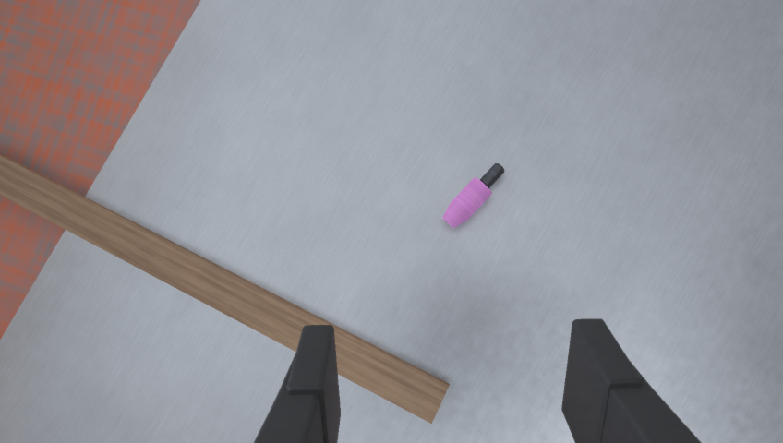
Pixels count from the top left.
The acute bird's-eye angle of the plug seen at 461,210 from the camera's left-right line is 46°.
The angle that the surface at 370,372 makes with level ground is 0°.
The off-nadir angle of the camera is 10°.
